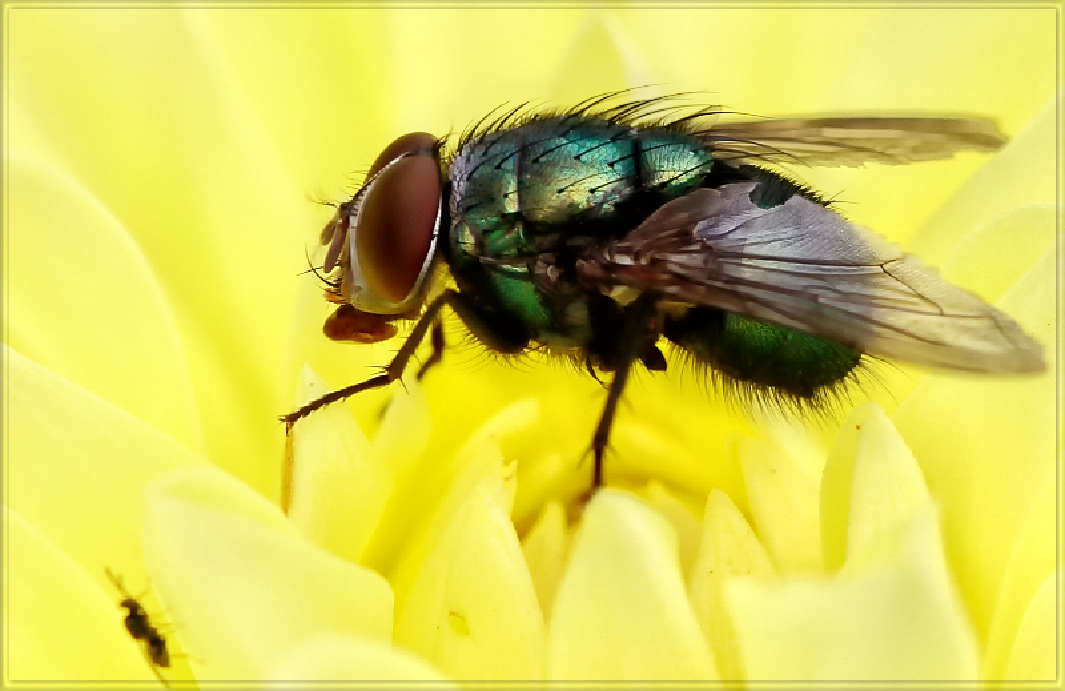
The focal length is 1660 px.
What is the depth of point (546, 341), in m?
0.025
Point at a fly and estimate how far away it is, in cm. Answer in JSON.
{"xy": [655, 249], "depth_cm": 2.4}
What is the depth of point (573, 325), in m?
0.025
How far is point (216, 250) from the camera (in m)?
0.026
